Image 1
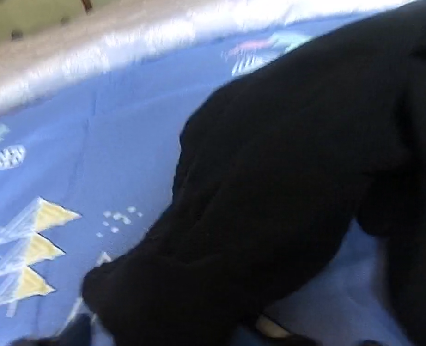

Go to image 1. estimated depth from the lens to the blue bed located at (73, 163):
28.0 centimeters
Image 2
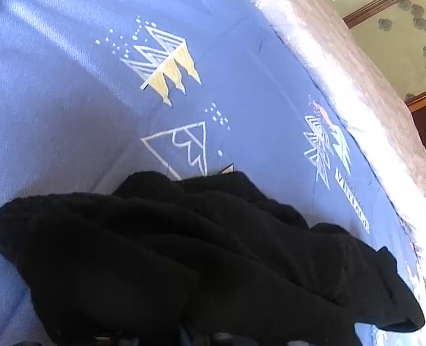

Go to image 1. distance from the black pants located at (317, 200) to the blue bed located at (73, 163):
22.9 centimeters
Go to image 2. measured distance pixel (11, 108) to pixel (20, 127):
1.6 centimeters
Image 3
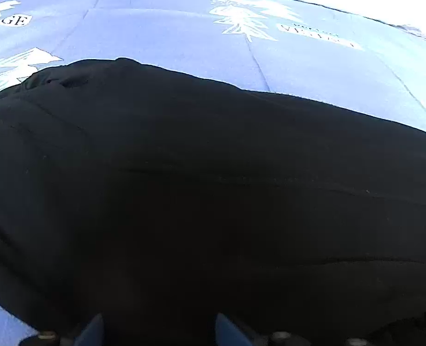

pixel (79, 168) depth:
16.5 centimeters
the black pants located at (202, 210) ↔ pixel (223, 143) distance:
5.0 centimeters
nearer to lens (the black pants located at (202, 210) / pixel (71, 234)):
pixel (71, 234)
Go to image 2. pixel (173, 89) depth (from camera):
32.2 centimeters
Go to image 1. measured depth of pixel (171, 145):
25.9 centimeters
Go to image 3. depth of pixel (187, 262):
14.6 centimeters
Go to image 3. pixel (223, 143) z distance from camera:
19.9 centimeters
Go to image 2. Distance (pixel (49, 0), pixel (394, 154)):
82.9 centimeters
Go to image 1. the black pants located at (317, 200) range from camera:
11.0 centimeters
